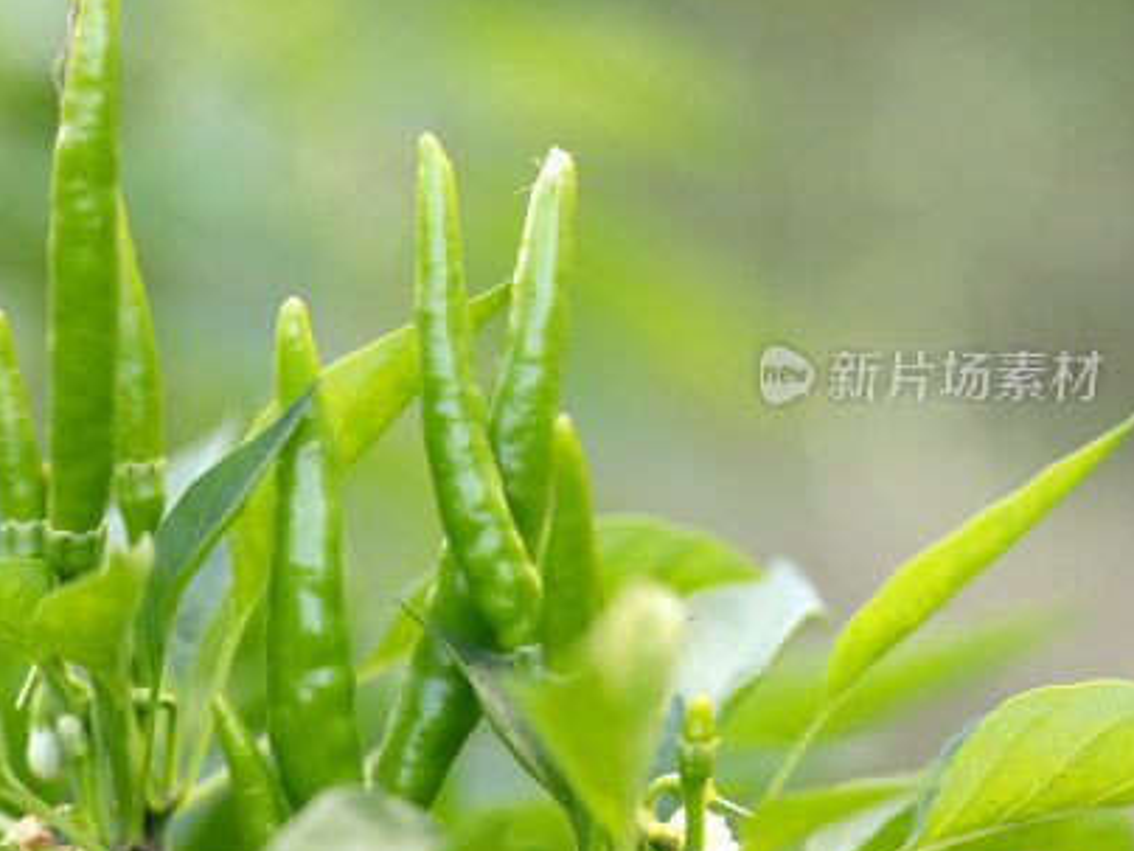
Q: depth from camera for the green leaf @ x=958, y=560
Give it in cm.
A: 32.6
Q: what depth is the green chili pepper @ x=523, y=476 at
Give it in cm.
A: 32.3
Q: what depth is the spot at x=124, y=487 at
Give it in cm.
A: 33.2
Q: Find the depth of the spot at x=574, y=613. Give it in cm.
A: 32.4
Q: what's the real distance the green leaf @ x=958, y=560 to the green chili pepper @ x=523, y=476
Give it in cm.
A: 4.8
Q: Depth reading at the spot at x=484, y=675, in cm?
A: 31.8
